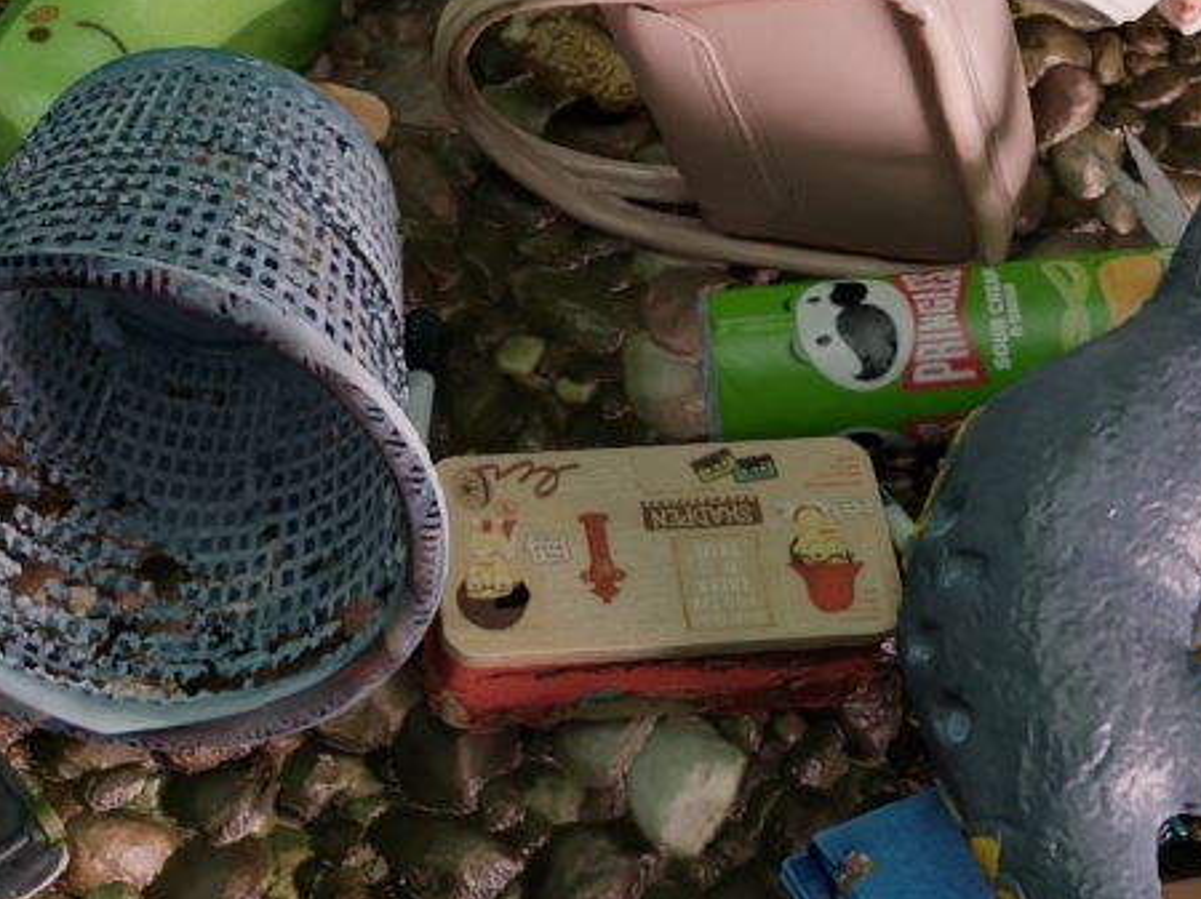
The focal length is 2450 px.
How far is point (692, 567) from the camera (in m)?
0.866
